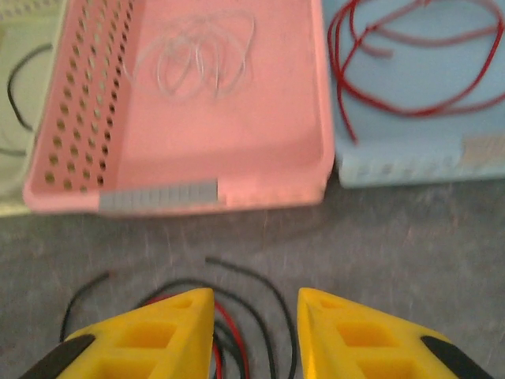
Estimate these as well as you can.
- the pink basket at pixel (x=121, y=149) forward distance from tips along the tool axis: 21.9 cm
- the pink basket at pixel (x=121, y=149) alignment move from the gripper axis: left by 13.2 cm / down by 2.7 cm
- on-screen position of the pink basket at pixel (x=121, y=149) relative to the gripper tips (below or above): above
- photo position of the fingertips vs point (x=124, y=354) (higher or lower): higher
